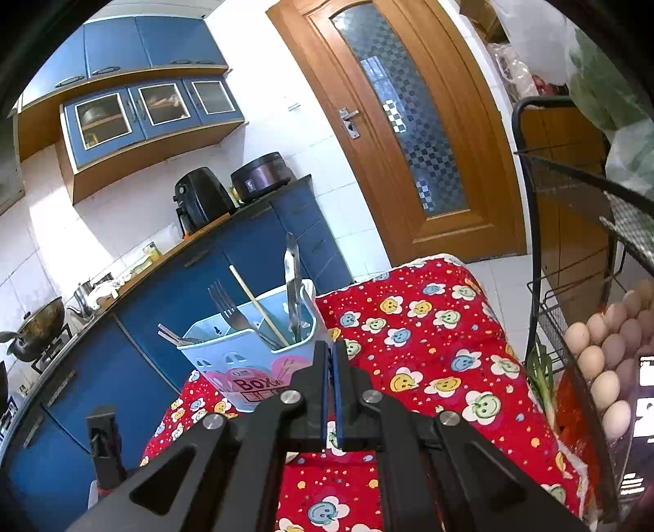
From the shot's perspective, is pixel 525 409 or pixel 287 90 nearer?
pixel 525 409

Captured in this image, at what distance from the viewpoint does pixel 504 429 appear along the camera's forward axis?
152 millimetres

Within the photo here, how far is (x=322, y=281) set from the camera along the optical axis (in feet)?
4.693

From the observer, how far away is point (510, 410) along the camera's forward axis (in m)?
0.164

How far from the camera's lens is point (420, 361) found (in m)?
0.281

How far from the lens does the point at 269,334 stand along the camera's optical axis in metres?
0.293

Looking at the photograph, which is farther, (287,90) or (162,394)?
(287,90)

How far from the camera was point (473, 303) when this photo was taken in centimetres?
31.1

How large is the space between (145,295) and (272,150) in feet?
3.921

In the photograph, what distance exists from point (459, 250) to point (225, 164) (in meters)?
1.641

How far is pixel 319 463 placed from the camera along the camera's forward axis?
0.212 metres

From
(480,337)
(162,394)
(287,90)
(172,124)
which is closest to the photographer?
(480,337)

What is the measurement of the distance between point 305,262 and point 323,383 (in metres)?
1.246

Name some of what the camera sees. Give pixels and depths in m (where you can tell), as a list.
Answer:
- wooden door (409, 135): 1.064 m
- box (242, 365): 0.268 m
- black wire rack (556, 330)

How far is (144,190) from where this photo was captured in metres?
1.025

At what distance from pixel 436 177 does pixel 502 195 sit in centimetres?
38.2

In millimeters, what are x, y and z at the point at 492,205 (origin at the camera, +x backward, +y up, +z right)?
(-1074, 416, 875)

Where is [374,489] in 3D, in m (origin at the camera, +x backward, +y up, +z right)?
(-0.165, -0.182, 0.041)
